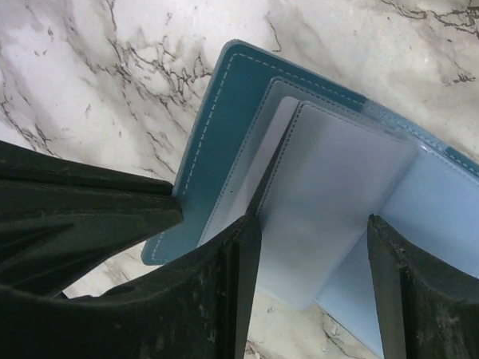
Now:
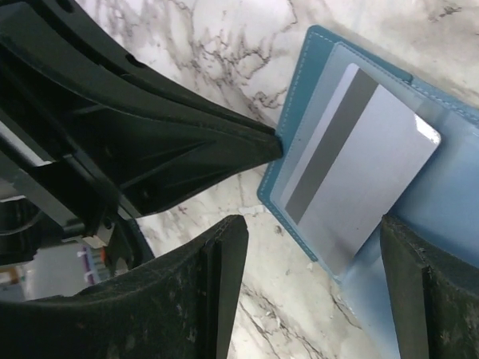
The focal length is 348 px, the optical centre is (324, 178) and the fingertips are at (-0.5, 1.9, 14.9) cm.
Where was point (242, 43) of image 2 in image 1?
[199, 59]
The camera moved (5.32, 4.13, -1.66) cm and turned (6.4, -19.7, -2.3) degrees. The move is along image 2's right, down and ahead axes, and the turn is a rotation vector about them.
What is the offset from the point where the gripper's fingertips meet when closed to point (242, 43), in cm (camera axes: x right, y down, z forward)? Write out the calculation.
Same point in image 1: (199, 59)
Lens distortion: small
Without the rotation = (199, 59) rotated by (-6.4, 19.7, 2.3) degrees = (329, 104)
Disparity in x = 329 − 242 = 87 px
Pixels from centre = 329 − 324 = 5 px
Depth = (focal length × move right − pixels from centre × move ahead) ÷ disparity = (348 × 5.32 − 5 × (-1.66)) ÷ 87 = (1851.36 − (-8.3)) ÷ 87 = 1859.66 ÷ 87 = 21.4 cm
Right of the camera = (x − centre x) × depth ÷ focal length = (242 − 324) × 21.4 ÷ 348 = -5.0 cm
Down from the camera = (y − centre y) × depth ÷ focal length = (43 − 178) × 21.4 ÷ 348 = -8.3 cm
From the fingertips = (right, down, depth) − fingertips = (-5.0, -8.3, 21.4) − (-0.5, 1.9, 14.9) = (-4.5, -10.2, 6.5) cm
Between the fingers? no
